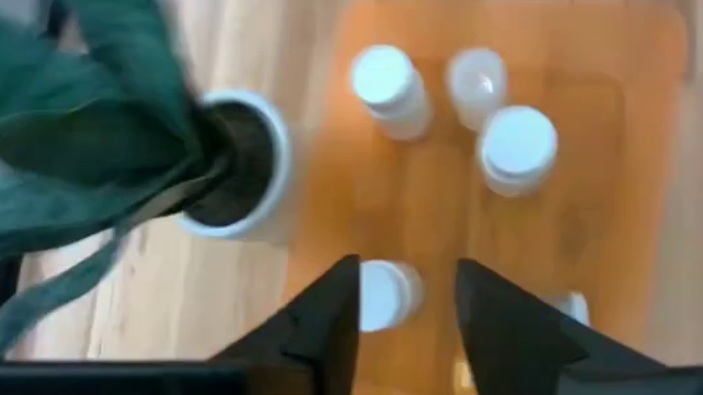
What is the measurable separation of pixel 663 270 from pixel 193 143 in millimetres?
272

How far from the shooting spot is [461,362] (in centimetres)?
27.3

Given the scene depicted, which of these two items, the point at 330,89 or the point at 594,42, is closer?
the point at 594,42

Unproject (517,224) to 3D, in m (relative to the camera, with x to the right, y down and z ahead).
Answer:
(0.111, 0.018, 0.276)

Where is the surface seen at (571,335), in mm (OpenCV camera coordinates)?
(34, 22, 64)

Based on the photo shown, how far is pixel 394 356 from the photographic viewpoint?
11.35 inches

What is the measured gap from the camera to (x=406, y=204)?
302 millimetres

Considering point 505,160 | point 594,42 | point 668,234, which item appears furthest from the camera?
point 594,42

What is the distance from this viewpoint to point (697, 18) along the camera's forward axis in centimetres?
25.8

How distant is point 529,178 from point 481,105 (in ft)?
0.168

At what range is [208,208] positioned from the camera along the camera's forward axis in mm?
277

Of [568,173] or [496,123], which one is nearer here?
[496,123]

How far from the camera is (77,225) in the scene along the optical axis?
0.153m

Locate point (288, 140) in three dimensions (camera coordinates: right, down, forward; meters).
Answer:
(-0.038, -0.034, 0.261)

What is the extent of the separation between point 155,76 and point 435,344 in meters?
0.227

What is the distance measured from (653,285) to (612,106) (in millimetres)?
116

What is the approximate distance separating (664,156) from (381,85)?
18.2 centimetres

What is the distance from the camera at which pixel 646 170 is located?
10.03 inches

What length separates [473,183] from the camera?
0.289 meters

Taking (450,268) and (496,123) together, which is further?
(450,268)

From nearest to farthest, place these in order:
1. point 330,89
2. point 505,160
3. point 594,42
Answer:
point 505,160 → point 594,42 → point 330,89

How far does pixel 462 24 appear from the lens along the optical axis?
31.0 centimetres

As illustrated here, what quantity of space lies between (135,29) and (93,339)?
12.75 inches
